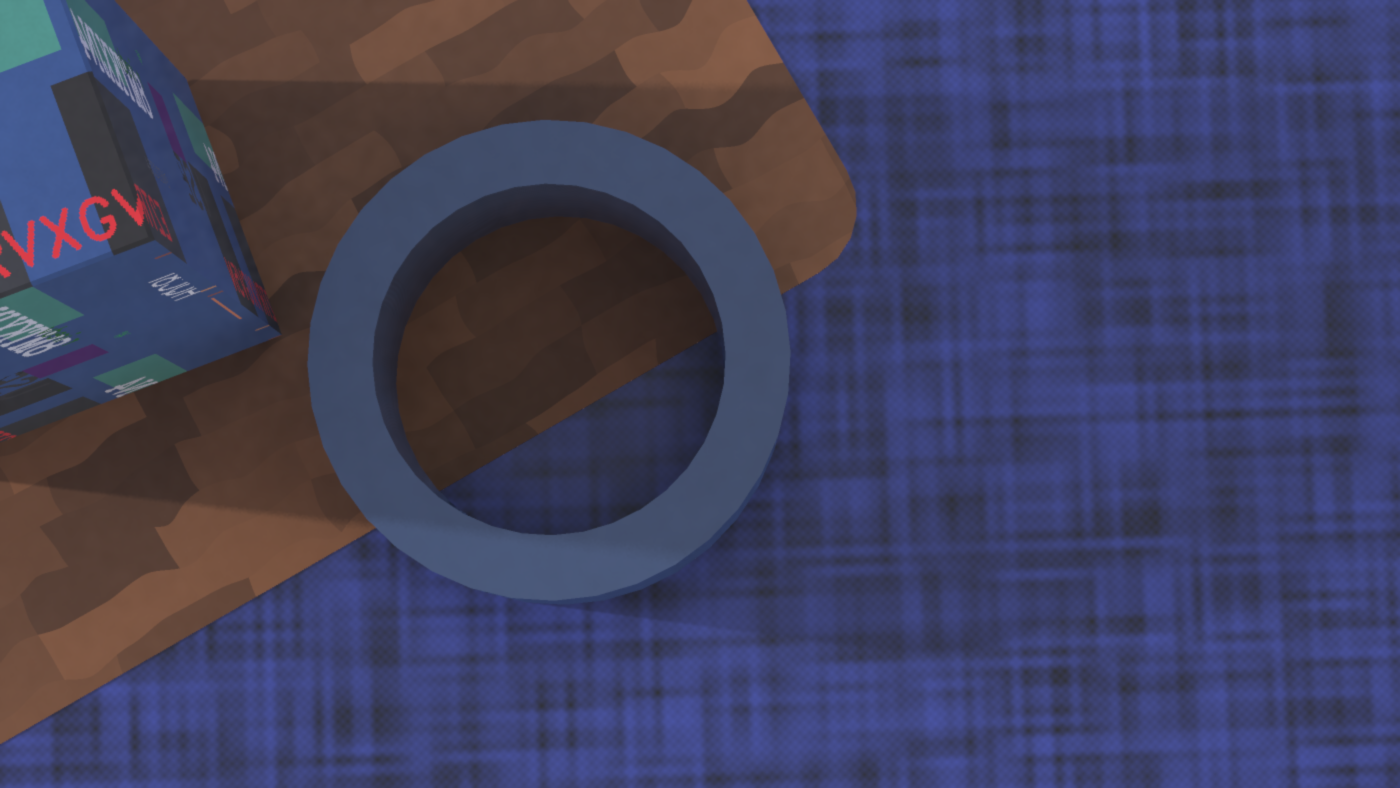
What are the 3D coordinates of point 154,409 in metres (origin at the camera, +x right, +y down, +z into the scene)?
(-0.126, 0.004, 0.692)

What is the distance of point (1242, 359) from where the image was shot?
0.692 m

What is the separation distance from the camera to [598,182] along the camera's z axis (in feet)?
2.124

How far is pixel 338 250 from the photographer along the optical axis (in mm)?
646

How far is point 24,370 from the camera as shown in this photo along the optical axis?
2.011 feet

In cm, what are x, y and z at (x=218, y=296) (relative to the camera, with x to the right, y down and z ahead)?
(-9.9, -2.0, 61.4)

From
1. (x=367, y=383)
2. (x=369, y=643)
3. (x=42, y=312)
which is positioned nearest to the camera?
(x=42, y=312)

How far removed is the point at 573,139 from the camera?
25.52 inches

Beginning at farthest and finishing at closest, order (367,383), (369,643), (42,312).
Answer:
(369,643), (367,383), (42,312)

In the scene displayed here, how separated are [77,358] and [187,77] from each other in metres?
0.102

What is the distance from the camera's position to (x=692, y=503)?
2.104ft

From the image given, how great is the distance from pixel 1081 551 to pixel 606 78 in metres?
0.155

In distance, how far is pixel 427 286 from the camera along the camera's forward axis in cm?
69.4

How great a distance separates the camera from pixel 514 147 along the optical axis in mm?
648

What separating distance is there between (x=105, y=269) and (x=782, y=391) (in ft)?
0.529

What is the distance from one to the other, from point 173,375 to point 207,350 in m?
0.020

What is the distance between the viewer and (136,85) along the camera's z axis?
597mm

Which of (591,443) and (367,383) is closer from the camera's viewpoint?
(367,383)

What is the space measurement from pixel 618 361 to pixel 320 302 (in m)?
0.079

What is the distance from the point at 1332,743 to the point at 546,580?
18.7cm

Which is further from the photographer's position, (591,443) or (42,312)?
(591,443)

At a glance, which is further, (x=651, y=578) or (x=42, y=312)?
(x=651, y=578)

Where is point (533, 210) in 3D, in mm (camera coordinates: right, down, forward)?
(-38, -42, 683)
